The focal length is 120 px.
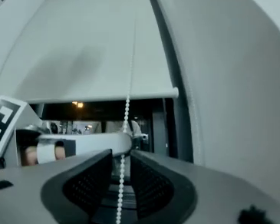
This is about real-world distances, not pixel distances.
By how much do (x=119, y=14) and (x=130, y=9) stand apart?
0.047 meters

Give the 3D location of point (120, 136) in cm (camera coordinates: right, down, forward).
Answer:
(-2.2, 2.7, 12.9)

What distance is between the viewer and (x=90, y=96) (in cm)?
24.9

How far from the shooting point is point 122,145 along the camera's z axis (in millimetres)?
126

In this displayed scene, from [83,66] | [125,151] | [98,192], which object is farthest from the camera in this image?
[83,66]

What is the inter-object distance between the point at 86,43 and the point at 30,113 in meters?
0.290

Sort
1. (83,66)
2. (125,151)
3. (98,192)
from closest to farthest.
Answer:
(98,192) → (125,151) → (83,66)

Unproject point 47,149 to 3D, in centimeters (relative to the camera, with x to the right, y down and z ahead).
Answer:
(-9.4, 4.3, 9.8)

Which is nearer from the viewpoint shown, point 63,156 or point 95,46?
point 63,156

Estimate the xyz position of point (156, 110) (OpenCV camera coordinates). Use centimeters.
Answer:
(4.2, -0.5, 30.1)

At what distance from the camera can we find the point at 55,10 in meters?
0.371

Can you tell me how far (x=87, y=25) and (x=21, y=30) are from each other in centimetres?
50.8

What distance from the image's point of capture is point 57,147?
104 millimetres

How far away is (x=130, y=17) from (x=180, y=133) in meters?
0.386

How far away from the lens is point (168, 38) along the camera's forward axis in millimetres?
312

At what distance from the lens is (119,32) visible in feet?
0.965

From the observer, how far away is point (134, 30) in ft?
0.965

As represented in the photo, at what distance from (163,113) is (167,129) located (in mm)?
42

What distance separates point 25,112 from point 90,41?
0.983 ft

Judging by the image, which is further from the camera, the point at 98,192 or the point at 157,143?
the point at 157,143

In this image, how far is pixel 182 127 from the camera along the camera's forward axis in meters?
0.257

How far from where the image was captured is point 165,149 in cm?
28.5

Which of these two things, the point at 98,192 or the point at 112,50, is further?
the point at 112,50
